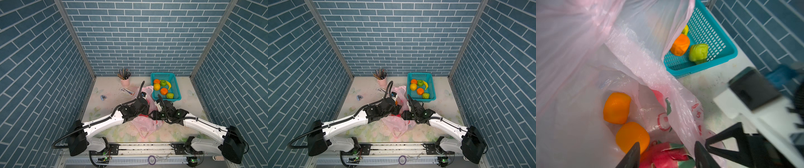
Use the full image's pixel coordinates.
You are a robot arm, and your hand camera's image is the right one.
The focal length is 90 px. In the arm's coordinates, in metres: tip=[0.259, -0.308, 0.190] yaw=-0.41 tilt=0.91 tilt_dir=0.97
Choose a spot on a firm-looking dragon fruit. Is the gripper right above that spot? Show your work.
Firm-looking dragon fruit: pixel (666, 155)
Going straight down, the gripper lands at: (650, 140)
Offset right in the picture ≈ 0.025 m
Offset up in the picture ≈ -0.022 m
Picture right, in the arm's axes = (cos(yaw), sin(yaw)) = (cos(-0.41), sin(-0.41)) = (0.917, -0.399)
Picture up, in the arm's axes = (-sin(yaw), cos(yaw)) = (0.399, 0.917)
Move = offset right × picture right + offset up × picture up = 0.025 × (0.917, -0.399) + (-0.022) × (0.399, 0.917) = (0.014, -0.030) m
New position = tip + move = (0.259, -0.308) + (0.014, -0.030) = (0.273, -0.338) m
Distance to move = √(0.014² + (-0.030)²) = 0.033 m
Lined up (within 0.02 m)? 0.033 ≥ 0.02, so no
